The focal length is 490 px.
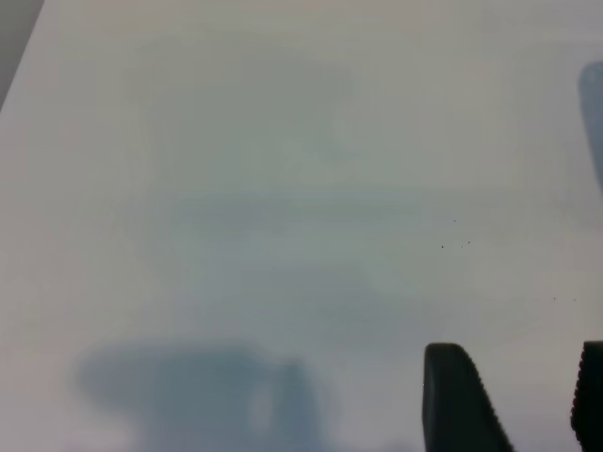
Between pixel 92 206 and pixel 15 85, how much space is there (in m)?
0.162

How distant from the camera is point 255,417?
0.966ft

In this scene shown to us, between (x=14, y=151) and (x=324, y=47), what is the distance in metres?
0.286

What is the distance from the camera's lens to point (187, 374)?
308 millimetres

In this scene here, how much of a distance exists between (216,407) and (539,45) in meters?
0.428

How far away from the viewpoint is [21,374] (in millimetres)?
309

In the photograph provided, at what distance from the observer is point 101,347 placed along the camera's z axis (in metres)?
0.318

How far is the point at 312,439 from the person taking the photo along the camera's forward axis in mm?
288

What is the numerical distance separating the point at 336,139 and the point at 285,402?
0.695 feet

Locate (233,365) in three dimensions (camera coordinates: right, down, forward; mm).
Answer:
(-47, 97, 311)

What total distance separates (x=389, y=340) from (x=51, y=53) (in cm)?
40.5

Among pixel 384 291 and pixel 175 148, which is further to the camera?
pixel 175 148

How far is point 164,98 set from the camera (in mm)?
433

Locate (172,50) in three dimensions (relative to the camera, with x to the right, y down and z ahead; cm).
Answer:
(-12.8, -15.6, 46.6)

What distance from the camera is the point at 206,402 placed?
0.299 meters

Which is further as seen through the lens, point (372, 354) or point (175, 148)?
point (175, 148)

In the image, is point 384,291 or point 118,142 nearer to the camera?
point 384,291

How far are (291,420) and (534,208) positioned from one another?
23.6 centimetres

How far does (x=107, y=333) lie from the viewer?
322 millimetres

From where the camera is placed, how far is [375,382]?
30.5 centimetres

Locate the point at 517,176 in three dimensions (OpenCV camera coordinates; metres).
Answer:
(0.166, -0.029, 0.387)
